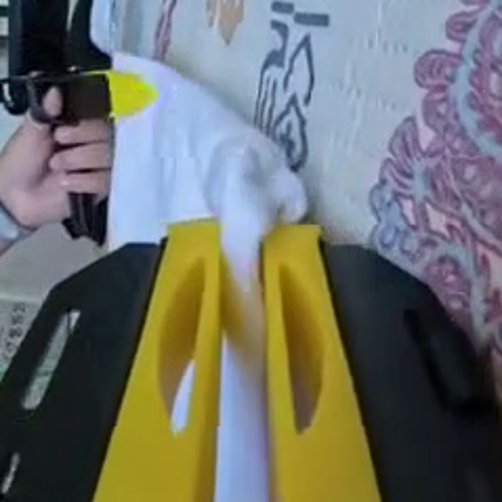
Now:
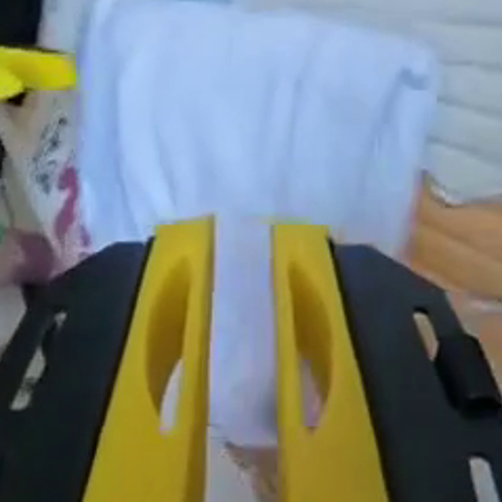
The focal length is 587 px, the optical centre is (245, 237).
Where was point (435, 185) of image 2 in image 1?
out of view
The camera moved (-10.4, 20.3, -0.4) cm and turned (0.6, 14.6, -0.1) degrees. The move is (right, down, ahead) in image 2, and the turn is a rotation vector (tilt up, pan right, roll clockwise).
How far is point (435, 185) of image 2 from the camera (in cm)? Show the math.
In image 1: out of view, so can't triangulate
Estimated depth ≈ 19.4 cm
